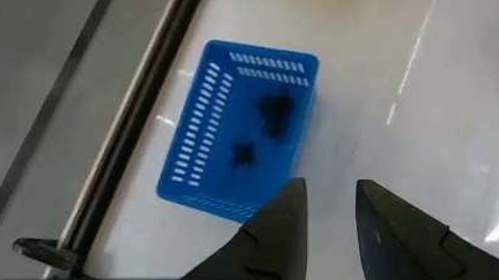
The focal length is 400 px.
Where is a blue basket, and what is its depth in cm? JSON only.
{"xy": [206, 141], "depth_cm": 39.6}
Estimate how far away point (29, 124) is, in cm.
164.2
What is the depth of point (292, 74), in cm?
38.3
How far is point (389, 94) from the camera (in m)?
0.380
